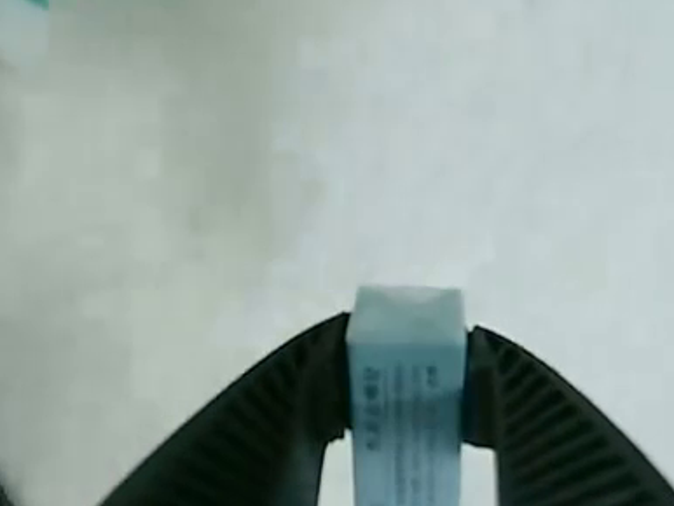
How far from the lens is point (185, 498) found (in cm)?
9.6

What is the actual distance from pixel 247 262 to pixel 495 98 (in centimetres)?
7.7

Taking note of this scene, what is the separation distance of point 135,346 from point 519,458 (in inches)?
4.95

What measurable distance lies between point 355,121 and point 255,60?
2.8cm

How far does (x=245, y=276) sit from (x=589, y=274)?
0.313 feet

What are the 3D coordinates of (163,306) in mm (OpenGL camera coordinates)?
(-42, -13, -202)

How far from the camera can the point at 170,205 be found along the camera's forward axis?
0.644 feet

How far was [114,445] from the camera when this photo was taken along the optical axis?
0.207 metres

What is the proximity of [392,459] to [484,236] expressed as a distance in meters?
0.094

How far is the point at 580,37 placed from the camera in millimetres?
201

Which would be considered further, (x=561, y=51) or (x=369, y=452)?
(x=561, y=51)

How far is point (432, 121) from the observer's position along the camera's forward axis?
0.658 feet

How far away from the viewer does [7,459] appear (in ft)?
0.664

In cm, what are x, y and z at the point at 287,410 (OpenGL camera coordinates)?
(-0.7, -2.2, -11.3)

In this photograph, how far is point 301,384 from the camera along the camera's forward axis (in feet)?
0.385

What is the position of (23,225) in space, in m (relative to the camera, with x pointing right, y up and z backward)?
(-0.072, 0.006, -0.193)

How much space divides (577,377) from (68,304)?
138 mm

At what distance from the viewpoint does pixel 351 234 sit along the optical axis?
0.204 metres

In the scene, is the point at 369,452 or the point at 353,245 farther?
the point at 353,245

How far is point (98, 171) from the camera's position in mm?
192

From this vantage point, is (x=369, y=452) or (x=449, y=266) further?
(x=449, y=266)
